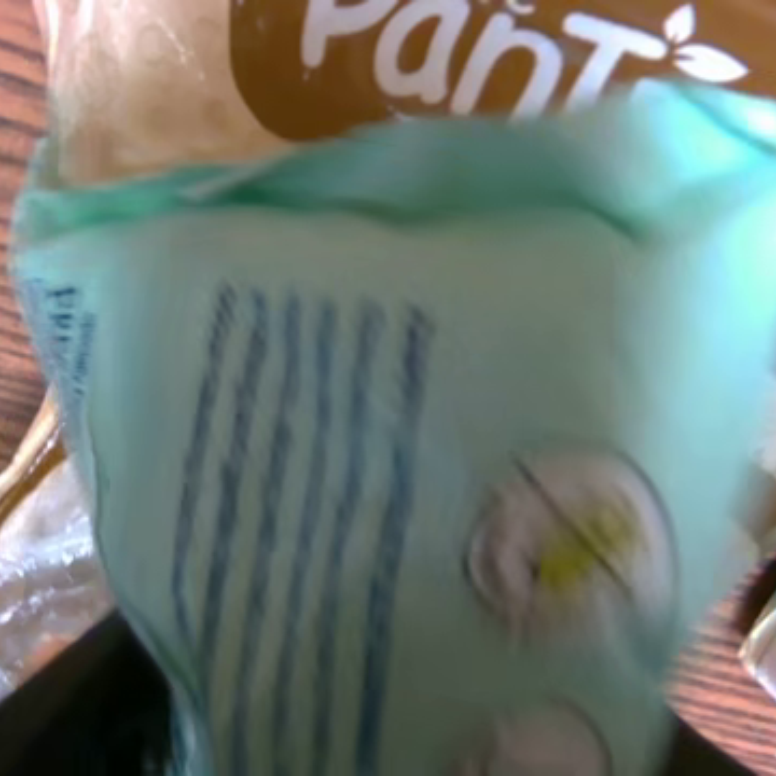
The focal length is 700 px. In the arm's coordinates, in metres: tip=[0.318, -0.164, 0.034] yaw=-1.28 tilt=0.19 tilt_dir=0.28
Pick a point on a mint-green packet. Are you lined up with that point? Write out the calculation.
Mint-green packet: pixel (408, 337)
Going straight down, the gripper lands at: (331, 512)
Offset right in the picture ~ 0.007 m
Offset up in the picture ~ 0.045 m
Picture right, in the arm's axes = (cos(yaw), sin(yaw)) = (cos(-1.28), sin(-1.28)) = (0.287, -0.958)
Picture up, in the arm's axes = (-sin(yaw), cos(yaw)) = (0.958, 0.287)
Move = offset right * picture right + offset up * picture up = 0.007 * (0.287, -0.958) + 0.045 * (0.958, 0.287) = (0.045, 0.006) m
New position = tip + move = (0.318, -0.164) + (0.045, 0.006) = (0.363, -0.158) m
Length of the move = sqrt(0.045**2 + 0.006**2) = 0.045 m
Lined up (within 0.02 m)? 0.045 >= 0.02, so no
